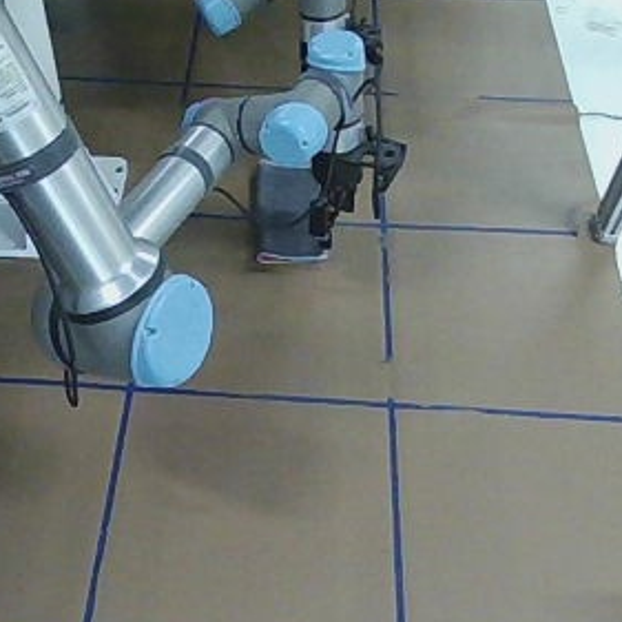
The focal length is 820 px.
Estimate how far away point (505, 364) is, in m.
1.287
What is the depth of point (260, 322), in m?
1.339
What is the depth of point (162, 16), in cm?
186.2
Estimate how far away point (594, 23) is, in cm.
204.4
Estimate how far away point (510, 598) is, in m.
1.060
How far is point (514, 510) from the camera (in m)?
1.136
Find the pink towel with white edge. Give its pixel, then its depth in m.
(286, 195), 1.500 m
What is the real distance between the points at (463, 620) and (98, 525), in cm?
49.8
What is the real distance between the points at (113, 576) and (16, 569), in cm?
13.0
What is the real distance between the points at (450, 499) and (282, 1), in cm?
84.2
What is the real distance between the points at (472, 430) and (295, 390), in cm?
27.0
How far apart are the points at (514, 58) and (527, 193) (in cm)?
45.4
